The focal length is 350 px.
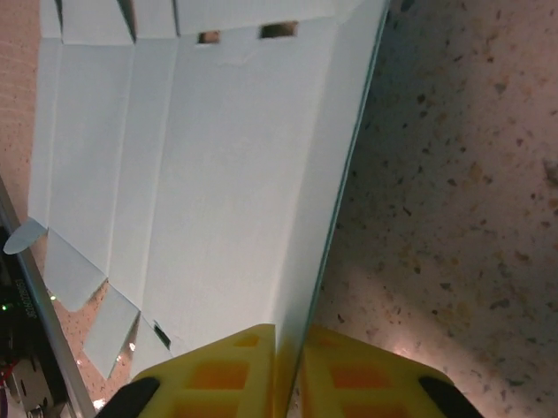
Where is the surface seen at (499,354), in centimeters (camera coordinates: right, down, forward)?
(5.9, 3.9, 9.1)

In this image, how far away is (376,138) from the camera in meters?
0.110

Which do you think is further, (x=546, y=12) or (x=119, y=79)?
(x=119, y=79)

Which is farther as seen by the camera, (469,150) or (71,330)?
(71,330)

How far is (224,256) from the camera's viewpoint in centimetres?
14.7

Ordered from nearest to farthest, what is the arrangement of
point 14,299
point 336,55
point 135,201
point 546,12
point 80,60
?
point 546,12
point 336,55
point 135,201
point 80,60
point 14,299

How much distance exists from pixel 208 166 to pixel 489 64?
0.108 metres

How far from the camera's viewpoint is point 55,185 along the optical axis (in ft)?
0.858

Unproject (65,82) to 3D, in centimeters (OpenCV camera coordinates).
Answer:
(-15.1, -9.0, 24.5)

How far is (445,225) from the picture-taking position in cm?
9.8

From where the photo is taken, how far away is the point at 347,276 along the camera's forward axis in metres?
0.118

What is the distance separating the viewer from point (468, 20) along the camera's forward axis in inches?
3.67

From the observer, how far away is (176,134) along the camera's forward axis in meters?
0.166

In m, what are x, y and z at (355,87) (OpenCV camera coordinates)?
(0.023, -0.037, 0.105)

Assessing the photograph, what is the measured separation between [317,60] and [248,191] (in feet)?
0.178

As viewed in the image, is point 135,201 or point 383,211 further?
point 135,201

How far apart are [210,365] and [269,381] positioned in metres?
0.013

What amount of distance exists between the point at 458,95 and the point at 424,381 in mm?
75

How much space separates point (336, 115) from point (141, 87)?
0.405 feet

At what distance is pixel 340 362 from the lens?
7.0cm

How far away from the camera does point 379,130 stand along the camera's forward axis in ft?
0.359

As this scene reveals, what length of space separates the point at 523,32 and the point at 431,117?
0.093 feet

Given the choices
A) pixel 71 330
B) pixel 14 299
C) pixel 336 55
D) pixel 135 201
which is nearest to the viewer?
pixel 336 55
